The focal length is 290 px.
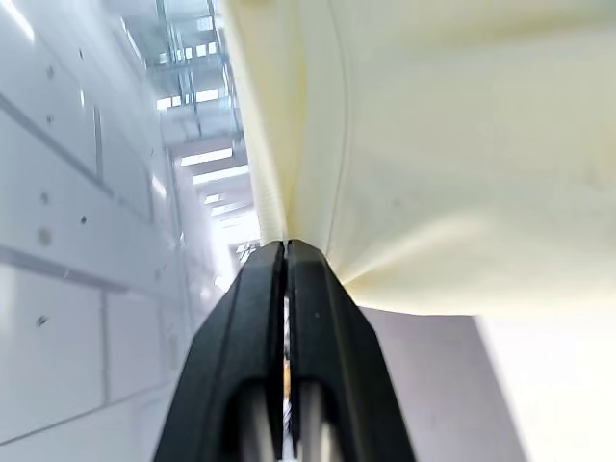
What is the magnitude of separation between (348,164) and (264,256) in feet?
0.162

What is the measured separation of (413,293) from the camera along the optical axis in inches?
4.15

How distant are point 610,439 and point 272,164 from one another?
0.346 metres

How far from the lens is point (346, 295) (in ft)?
0.225

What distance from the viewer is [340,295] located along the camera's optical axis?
6.7cm

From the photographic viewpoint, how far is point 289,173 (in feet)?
0.318

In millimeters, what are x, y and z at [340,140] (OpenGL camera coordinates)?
(12, 38, -106)

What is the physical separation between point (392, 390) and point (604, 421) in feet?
1.032

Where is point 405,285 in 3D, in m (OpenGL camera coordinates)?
(0.035, -0.015, -0.104)

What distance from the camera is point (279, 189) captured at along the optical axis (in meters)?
0.094

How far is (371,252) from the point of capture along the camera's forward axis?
3.98 inches

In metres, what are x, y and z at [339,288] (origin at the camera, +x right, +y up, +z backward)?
(0.008, -0.011, -0.069)

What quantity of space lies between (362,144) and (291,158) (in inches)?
1.12

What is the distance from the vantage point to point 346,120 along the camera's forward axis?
0.354 ft

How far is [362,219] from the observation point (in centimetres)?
10.3

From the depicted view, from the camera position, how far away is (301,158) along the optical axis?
0.100 meters
